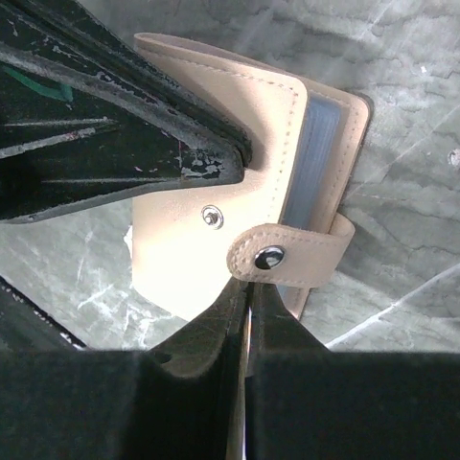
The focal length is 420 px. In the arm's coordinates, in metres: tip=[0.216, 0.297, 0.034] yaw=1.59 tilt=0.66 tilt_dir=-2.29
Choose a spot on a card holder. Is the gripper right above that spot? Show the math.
Card holder: at (204, 229)
Where the gripper would land: (287, 250)
Gap right in the image ≈ -0.017 m
Gap up in the image ≈ 0.018 m
Image right, in the arm's axes = (cos(yaw), sin(yaw)) = (cos(1.59), sin(1.59)) = (-0.019, 1.000)
Image up, in the arm's axes = (-sin(yaw), cos(yaw)) = (-1.000, -0.019)
Move = gap right · image right + gap up · image up = -0.017 · (-0.019, 1.000) + 0.018 · (-1.000, -0.019) = (-0.018, -0.017) m
Goal = tip + move = (0.216, 0.297) + (-0.018, -0.017) = (0.198, 0.280) m
Length of the move = √((-0.018)² + (-0.017)²) = 0.025 m
Lined up (within 0.02 m)? 0.025 ≥ 0.02, so no
